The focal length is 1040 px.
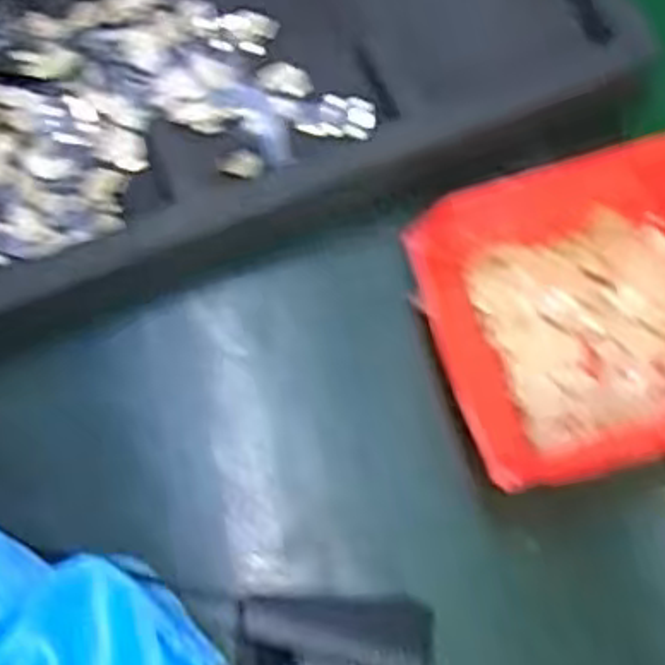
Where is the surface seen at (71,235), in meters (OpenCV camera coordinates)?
(-0.122, -0.045, 0.479)

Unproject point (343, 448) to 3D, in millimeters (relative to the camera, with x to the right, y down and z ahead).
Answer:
(5, 51, 462)

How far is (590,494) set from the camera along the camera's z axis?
1.510ft

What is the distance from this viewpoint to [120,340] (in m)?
0.47

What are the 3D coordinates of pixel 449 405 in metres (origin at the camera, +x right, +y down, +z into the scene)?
(0.052, 0.033, 0.470)

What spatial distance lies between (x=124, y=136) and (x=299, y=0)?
12.0 cm

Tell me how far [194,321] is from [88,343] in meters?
0.05

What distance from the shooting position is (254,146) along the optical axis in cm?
50.8

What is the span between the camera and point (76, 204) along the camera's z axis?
488mm

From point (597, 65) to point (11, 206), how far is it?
0.29m

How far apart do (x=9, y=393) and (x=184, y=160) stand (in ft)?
0.45

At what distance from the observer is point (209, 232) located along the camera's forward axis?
1.566 ft

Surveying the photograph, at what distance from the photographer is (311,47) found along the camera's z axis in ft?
1.72

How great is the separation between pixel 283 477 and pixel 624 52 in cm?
26.8

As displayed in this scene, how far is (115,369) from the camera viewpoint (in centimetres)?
46.6

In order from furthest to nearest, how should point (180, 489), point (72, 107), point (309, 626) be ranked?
point (72, 107) → point (180, 489) → point (309, 626)

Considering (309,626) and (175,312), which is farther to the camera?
(175,312)

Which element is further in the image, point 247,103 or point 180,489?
point 247,103

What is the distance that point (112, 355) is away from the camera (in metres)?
0.47

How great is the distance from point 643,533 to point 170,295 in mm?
237

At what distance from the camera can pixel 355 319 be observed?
1.597 ft

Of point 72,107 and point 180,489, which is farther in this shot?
point 72,107

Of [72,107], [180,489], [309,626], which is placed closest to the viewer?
[309,626]
